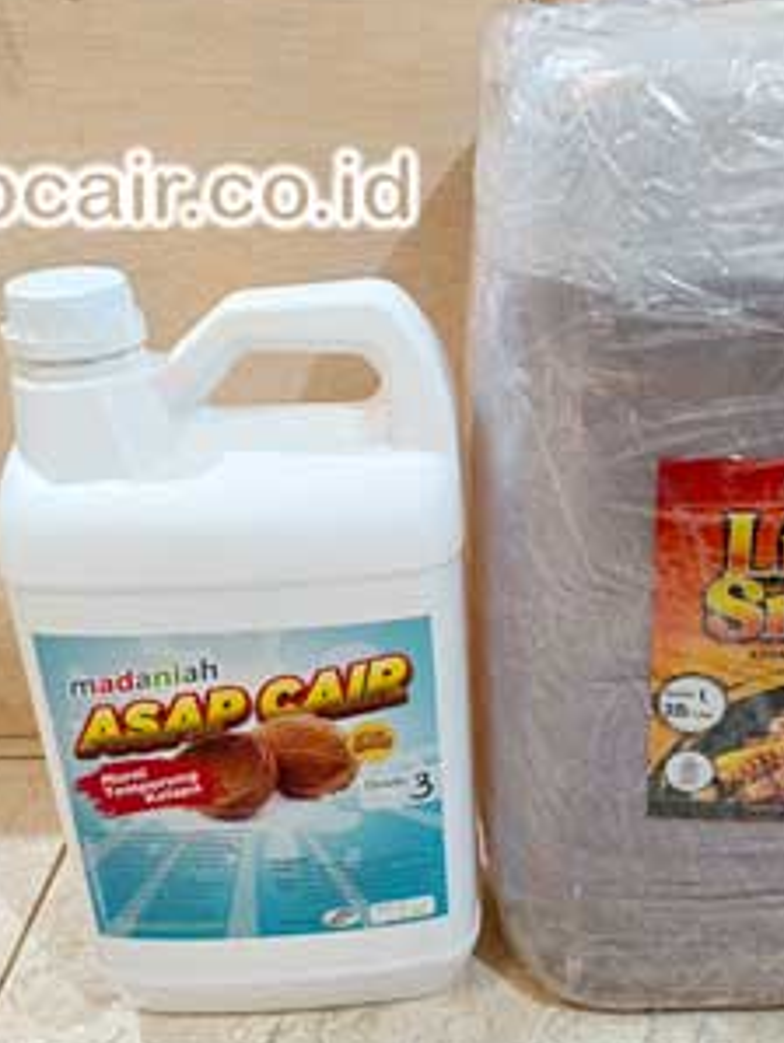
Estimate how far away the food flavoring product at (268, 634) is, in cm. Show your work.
Edge pixels: (235, 292), (263, 1010)
Real size ≈ 32.1 cm
Size in pixels = sqrt((263 - 235)^2 + (1010 - 292)^2) = 719 px
Focal length ≈ 1120 px
Distance = focal length * real size / size in pixels = 1120 * 32.1 / 719 = 50.0 cm
